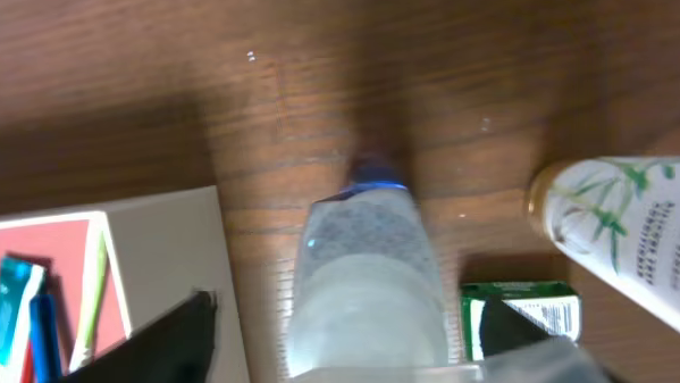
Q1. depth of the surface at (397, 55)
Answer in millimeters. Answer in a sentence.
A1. From the viewpoint of this photo, the surface at (397, 55) is 199 mm away.

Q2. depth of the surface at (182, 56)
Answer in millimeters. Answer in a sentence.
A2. From the viewpoint of this photo, the surface at (182, 56) is 213 mm away.

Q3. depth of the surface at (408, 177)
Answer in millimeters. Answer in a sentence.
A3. From the viewpoint of this photo, the surface at (408, 177) is 205 mm away.

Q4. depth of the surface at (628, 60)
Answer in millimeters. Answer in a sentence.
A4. From the viewpoint of this photo, the surface at (628, 60) is 186 mm away.

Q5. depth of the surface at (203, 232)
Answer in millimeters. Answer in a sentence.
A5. From the viewpoint of this photo, the surface at (203, 232) is 195 mm away.

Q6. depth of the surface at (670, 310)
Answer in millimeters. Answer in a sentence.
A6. From the viewpoint of this photo, the surface at (670, 310) is 100 mm away.

